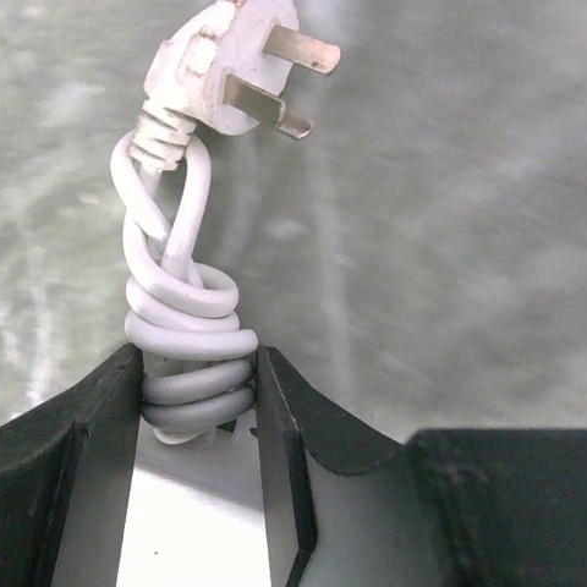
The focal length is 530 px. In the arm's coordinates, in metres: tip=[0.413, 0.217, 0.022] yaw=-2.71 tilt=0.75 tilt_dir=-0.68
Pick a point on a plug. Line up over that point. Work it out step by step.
Plug: at (221, 66)
Where the gripper would land: (201, 357)
Error right in the image ~ 0.012 m
Error up in the image ~ 0.073 m
Image right, in the arm's axes = (cos(yaw), sin(yaw)) = (cos(-2.71), sin(-2.71)) = (-0.908, -0.418)
Image up, in the arm's axes = (-sin(yaw), cos(yaw)) = (0.418, -0.908)
Move = error right * image right + error up * image up = 0.012 * (-0.908, -0.418) + 0.073 * (0.418, -0.908) = (0.020, -0.071) m
Goal = tip + move = (0.413, 0.217) + (0.020, -0.071) = (0.433, 0.146) m
Length of the move = sqrt(0.020**2 + (-0.071)**2) = 0.074 m
Lined up to begin with (within 0.02 m)? 0.074 >= 0.02, so no
